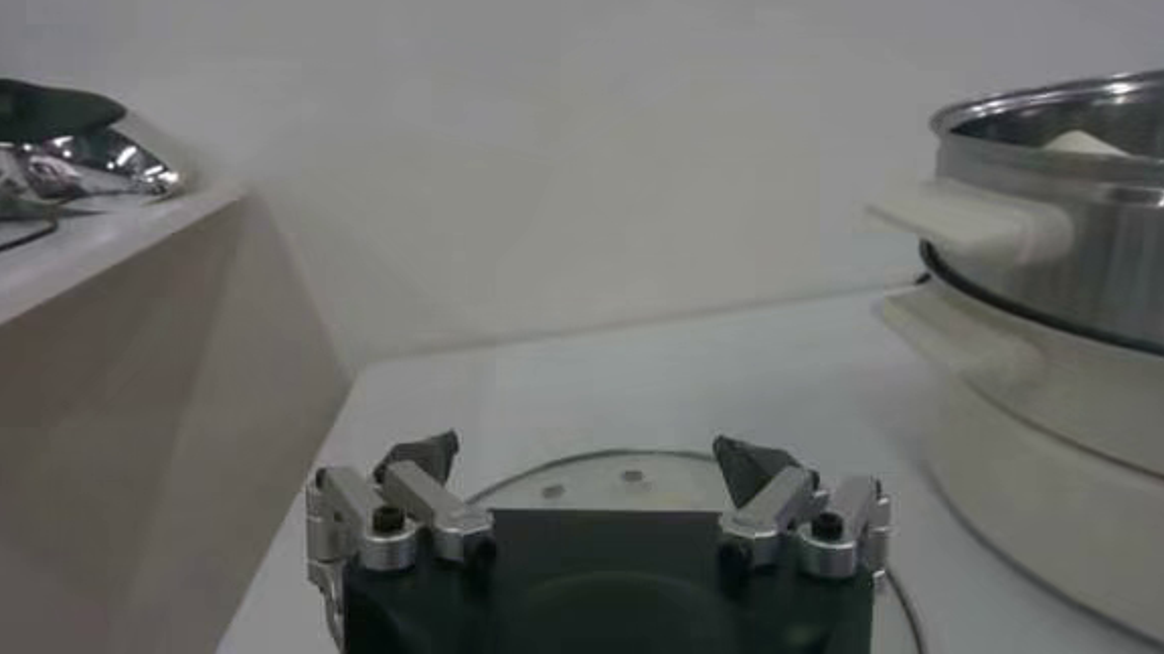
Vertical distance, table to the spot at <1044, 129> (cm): 19.4
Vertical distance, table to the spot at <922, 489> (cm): 0.0
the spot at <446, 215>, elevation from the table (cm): 13.8
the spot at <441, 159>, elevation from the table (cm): 19.2
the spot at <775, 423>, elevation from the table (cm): 0.0
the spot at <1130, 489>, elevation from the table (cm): 8.1
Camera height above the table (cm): 29.6
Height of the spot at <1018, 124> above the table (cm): 20.0
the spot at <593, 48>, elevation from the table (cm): 27.2
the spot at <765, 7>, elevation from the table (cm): 28.5
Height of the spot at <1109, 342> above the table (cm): 14.9
